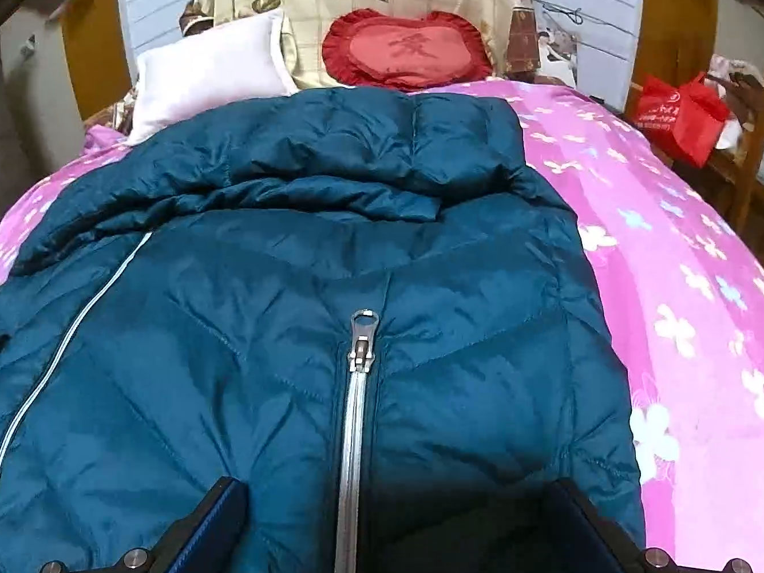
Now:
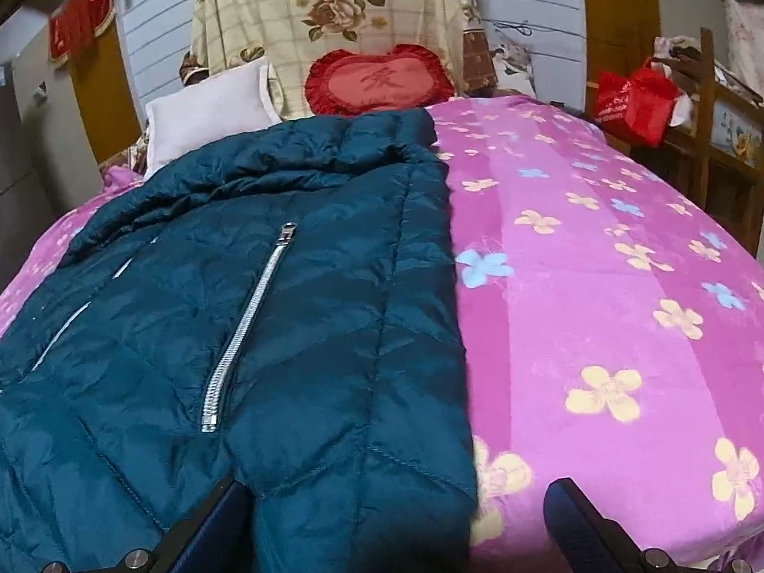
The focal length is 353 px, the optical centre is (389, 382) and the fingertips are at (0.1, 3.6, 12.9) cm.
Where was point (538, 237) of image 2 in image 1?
[685, 364]
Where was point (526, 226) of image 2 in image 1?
[669, 341]
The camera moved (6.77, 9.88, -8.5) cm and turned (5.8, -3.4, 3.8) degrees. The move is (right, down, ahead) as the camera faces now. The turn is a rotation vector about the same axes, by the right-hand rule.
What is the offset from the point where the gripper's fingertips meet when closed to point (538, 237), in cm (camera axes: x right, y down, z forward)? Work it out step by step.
Same point in image 1: (685, 364)
Lens distortion: too large to triangulate
Estimated depth ≈ 22.3 cm
Right of the camera ≈ 10.7 cm
Down from the camera ≈ -10.4 cm
From the fingertips = (right, down, depth) − fingertips = (10.7, -10.4, 22.3) − (0.1, 3.6, 12.9) = (10.6, -14.0, 9.4) cm
Is that point where the fingertips would close? no
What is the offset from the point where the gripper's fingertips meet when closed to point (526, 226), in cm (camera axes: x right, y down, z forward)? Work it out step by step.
Same point in image 1: (669, 341)
Lens distortion: too large to triangulate
Estimated depth ≈ 23.6 cm
Right of the camera ≈ 10.4 cm
Down from the camera ≈ -11.9 cm
From the fingertips = (right, down, depth) − fingertips = (10.4, -11.9, 23.6) − (0.1, 3.6, 12.9) = (10.3, -15.5, 10.7) cm
Is that point where the fingertips would close? no
